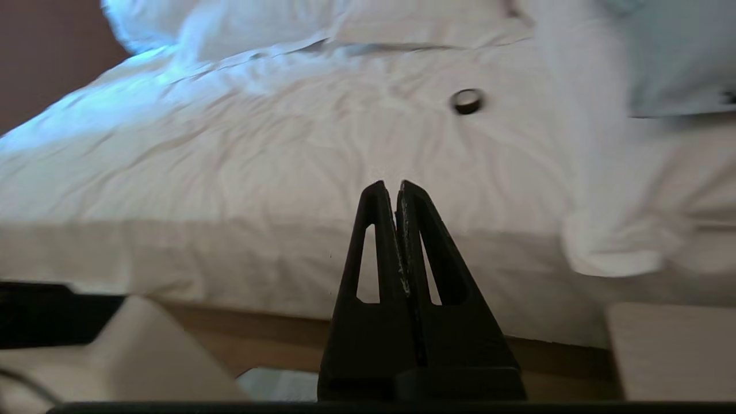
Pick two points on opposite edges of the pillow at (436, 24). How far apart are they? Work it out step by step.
Physical span: about 44.1 cm
Opposite edges: (339, 24), (524, 24)
Apparent span = 524 - 339 = 185 px
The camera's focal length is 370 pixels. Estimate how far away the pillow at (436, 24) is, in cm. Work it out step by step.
Distance from the camera = focal length * physical span / apparent span = 370 * 44.1 / 185 = 88.2 cm
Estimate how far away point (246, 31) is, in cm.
111.6
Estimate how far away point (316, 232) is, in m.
0.57
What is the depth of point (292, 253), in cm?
60.2
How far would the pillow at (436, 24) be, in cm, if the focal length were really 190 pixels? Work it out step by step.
Distance from the camera = focal length * physical span / apparent span = 190 * 44.1 / 185 = 45.3 cm
